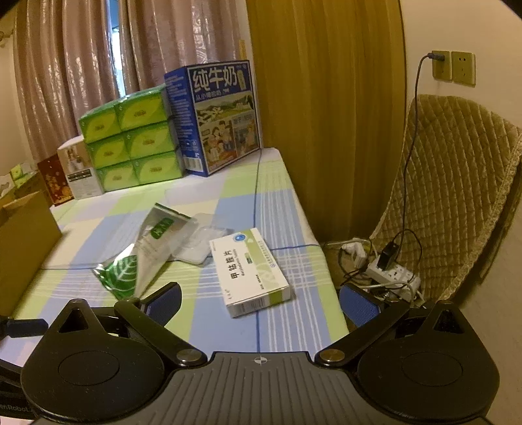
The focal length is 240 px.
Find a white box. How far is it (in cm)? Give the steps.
Location: (253, 282)
Opposite edges: (219, 279), (275, 262)
Span in pixels = √((275 - 219)² + (279 - 262)²) = 59 px
Physical span ≈ 6.8 cm
Depth = focal length · physical span / span in pixels = 240 · 6.8 / 59 = 27.7 cm
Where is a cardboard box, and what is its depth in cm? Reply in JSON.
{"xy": [75, 160], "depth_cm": 53.8}
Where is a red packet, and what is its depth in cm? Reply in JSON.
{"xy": [57, 182], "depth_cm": 56.7}
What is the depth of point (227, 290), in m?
0.258
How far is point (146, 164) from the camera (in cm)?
57.2
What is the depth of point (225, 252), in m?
0.310
